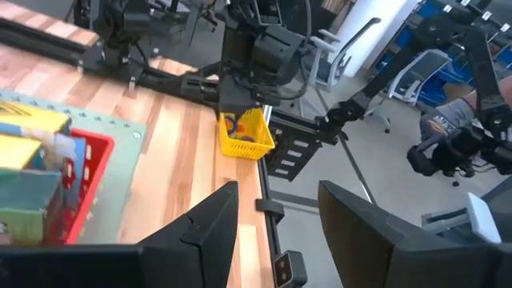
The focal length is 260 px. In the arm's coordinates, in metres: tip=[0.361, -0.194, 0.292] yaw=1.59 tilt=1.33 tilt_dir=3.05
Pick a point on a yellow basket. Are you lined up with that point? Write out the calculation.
Yellow basket: pixel (237, 148)
Going straight down, the gripper lands: below the image
Gap right in the image ~ 0.047 m
Gap up in the image ~ 0.374 m
Image right, in the arm's axes = (cos(yaw), sin(yaw)) = (cos(1.59), sin(1.59)) = (-0.019, 1.000)
Image up, in the arm's axes = (-sin(yaw), cos(yaw)) = (-1.000, -0.019)
Move = gap right * image right + gap up * image up = 0.047 * (-0.019, 1.000) + 0.374 * (-1.000, -0.019) = (-0.375, 0.040) m
New position = tip + move = (0.361, -0.194) + (-0.375, 0.040) = (-0.014, -0.154) m
Distance to move = sqrt((-0.375)**2 + 0.040**2) = 0.377 m
Lined up (within 0.02 m)? 0.377 >= 0.02, so no
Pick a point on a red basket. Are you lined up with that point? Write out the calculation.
Red basket: pixel (100, 144)
Going straight down, the gripper lands: below the image
Gap right in the image ~ -0.114 m
Gap up in the image ~ 0.102 m
Image right, in the arm's axes = (cos(yaw), sin(yaw)) = (cos(1.59), sin(1.59)) = (-0.019, 1.000)
Image up, in the arm's axes = (-sin(yaw), cos(yaw)) = (-1.000, -0.019)
Move = gap right * image right + gap up * image up = -0.114 * (-0.019, 1.000) + 0.102 * (-1.000, -0.019) = (-0.100, -0.116) m
New position = tip + move = (0.361, -0.194) + (-0.100, -0.116) = (0.261, -0.310) m
Distance to move = sqrt((-0.100)**2 + (-0.116)**2) = 0.153 m
Lined up (within 0.02 m)? 0.153 >= 0.02, so no
